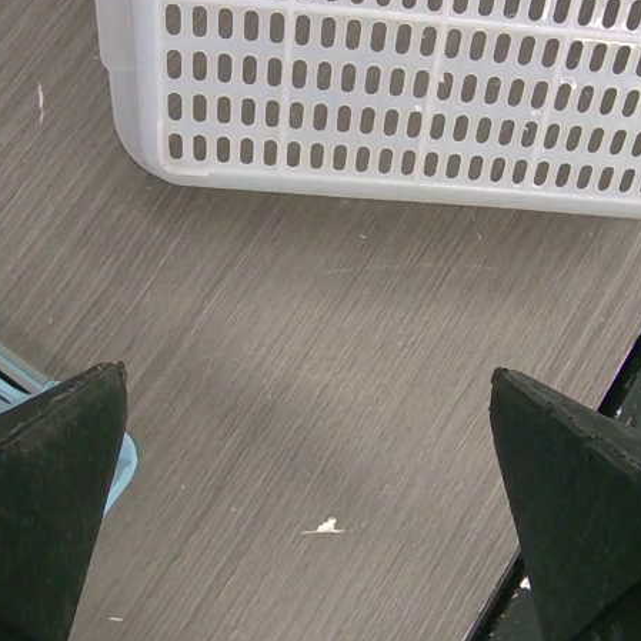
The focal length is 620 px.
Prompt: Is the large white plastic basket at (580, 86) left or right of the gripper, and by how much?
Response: right: 10.7 centimetres

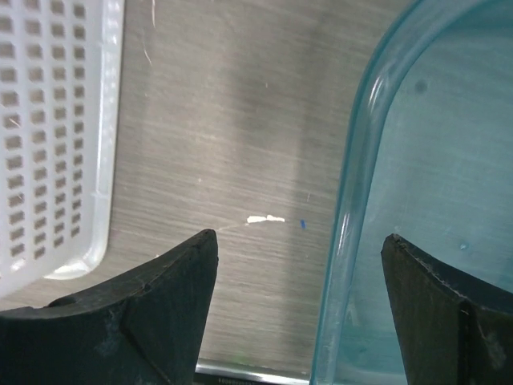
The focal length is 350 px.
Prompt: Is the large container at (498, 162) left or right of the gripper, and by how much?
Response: right: 14.4 centimetres

